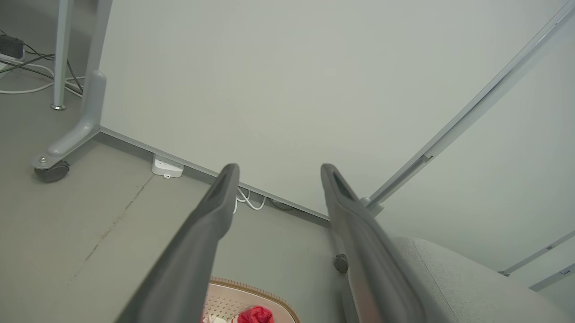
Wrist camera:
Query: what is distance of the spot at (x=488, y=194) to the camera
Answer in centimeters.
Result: Around 90.5 cm
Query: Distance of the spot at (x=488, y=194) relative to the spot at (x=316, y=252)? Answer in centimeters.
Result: Around 77.2 cm
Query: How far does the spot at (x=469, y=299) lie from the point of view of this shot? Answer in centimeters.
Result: Around 45.5 cm
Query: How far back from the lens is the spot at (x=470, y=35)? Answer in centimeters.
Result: Around 56.3 cm
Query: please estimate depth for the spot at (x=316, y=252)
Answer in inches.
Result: Around 33.3 in
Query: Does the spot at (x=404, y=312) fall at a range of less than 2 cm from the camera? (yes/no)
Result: No
